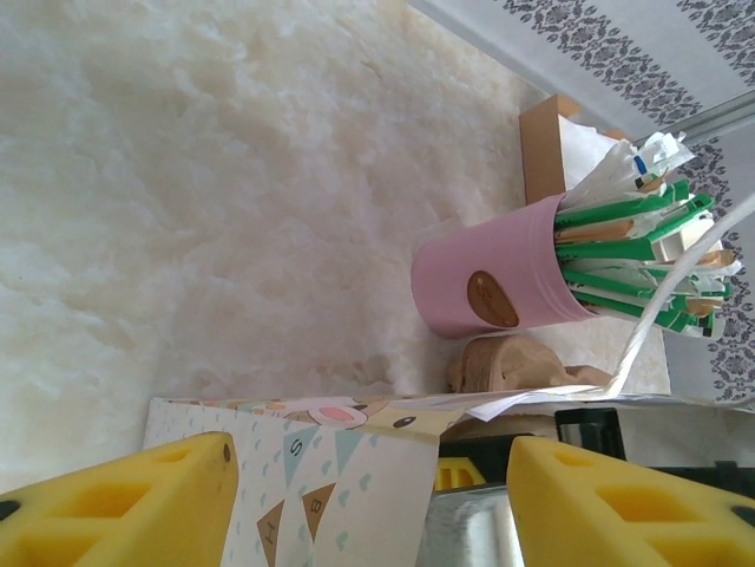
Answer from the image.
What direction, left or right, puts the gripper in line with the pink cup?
right
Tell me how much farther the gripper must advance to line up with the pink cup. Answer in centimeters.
27.5
